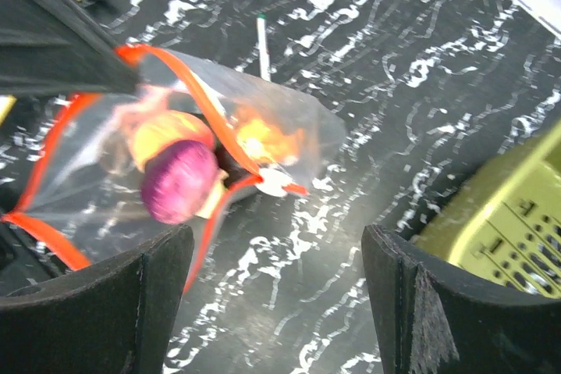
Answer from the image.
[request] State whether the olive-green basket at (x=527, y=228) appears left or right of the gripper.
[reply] right
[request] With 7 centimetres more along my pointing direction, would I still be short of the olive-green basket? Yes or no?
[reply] yes
